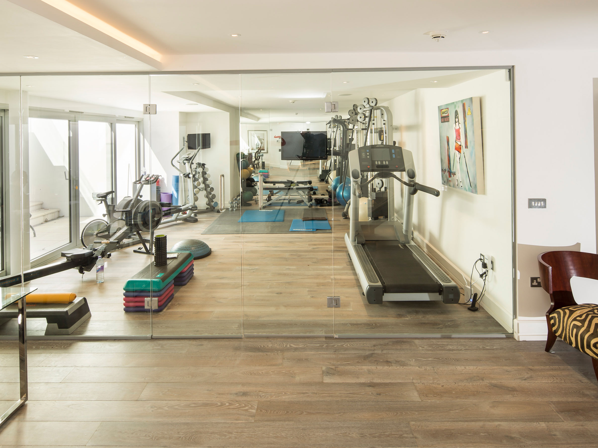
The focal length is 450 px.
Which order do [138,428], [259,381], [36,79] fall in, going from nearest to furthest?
[138,428]
[259,381]
[36,79]

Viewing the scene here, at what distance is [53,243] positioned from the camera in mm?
3825

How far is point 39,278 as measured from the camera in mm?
3835

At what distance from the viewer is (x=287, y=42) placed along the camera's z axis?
10.9 feet

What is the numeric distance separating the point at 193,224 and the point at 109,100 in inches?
49.1

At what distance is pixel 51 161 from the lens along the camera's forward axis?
375cm

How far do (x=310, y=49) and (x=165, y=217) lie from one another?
6.02ft

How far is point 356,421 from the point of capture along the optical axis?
8.31 ft

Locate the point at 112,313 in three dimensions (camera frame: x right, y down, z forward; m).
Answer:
(-1.61, 0.78, 3.89)

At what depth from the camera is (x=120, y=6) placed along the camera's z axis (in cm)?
249

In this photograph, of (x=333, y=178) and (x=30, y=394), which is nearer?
(x=30, y=394)

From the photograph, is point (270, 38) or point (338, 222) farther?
point (338, 222)

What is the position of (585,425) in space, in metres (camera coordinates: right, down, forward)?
(1.59, 1.12, 2.45)

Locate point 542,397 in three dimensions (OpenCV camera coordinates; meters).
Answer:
(1.51, 1.08, 2.74)

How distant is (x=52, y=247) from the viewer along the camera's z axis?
12.6ft

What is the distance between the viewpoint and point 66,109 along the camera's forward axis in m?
3.74

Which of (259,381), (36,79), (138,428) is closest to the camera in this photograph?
(138,428)

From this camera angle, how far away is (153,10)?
255 centimetres

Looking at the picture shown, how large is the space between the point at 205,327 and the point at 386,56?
2.73 m

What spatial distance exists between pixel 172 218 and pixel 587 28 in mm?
3375

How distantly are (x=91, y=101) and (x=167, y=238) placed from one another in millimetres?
1308

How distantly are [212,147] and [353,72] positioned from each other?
4.41ft
